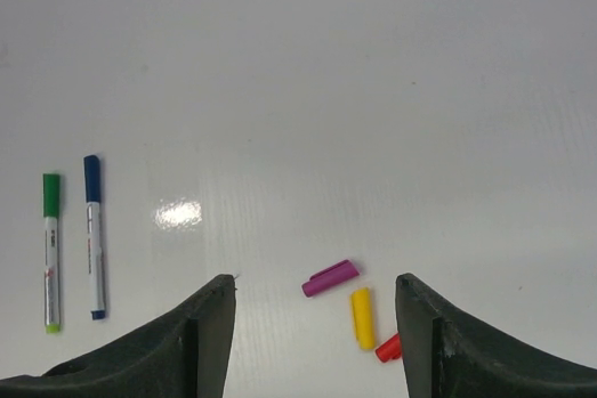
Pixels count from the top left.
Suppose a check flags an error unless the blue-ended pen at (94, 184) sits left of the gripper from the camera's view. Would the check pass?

yes

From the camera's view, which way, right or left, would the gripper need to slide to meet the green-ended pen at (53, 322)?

left

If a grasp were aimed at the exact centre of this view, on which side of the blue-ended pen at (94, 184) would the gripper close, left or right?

right

